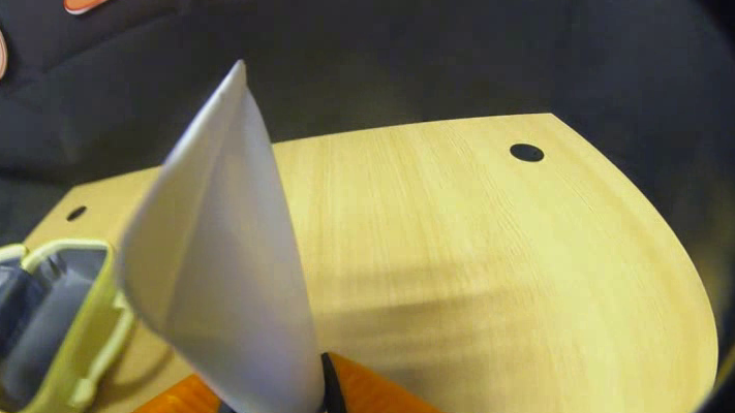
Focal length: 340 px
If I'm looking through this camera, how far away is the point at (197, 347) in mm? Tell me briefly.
About 59 millimetres from the camera.

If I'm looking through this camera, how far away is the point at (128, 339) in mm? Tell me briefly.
It's roughly 251 millimetres from the lens.

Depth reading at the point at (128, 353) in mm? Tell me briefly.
Maybe 238 millimetres.

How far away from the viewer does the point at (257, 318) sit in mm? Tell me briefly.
Estimated at 76 millimetres.

